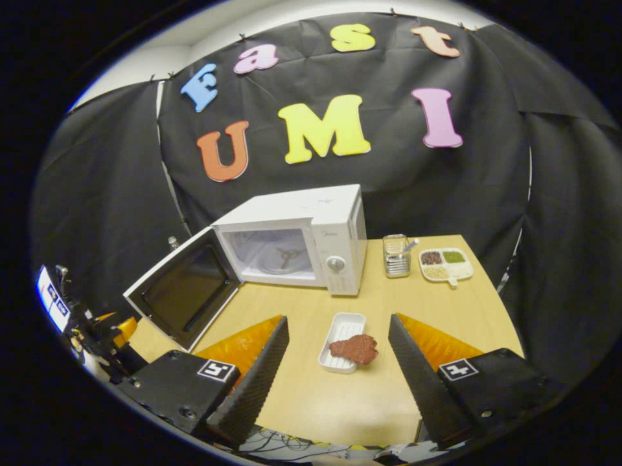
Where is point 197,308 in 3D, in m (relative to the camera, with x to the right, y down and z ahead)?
(-0.325, 0.233, 0.484)

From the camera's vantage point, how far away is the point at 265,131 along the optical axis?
2.695ft

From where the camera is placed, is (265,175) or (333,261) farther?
(265,175)

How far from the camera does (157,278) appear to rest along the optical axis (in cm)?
37.3

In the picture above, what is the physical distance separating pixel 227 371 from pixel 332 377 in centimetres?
35.0

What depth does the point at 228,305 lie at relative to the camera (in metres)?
0.577

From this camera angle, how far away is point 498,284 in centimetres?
78.4

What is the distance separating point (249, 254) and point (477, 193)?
958 millimetres

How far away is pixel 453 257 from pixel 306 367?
55.2 centimetres

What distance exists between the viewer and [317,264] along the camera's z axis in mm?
534

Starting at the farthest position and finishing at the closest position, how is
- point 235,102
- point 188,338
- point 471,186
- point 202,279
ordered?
point 235,102 > point 471,186 > point 202,279 > point 188,338

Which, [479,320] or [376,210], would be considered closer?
[479,320]

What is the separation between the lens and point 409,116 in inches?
24.41

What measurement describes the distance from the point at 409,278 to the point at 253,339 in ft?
1.758

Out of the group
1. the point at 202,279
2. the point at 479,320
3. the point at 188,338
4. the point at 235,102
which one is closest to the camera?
the point at 479,320

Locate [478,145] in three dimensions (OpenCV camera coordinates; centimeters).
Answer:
(65.7, -41.2, 55.9)

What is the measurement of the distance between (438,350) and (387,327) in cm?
37.7

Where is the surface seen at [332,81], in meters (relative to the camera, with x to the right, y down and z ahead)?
(0.067, -0.732, 0.651)

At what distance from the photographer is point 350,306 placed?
489 mm

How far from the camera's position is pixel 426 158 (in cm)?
66.8

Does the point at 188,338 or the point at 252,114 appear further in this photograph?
the point at 252,114

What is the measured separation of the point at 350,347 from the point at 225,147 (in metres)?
1.021

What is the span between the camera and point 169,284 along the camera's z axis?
410 mm
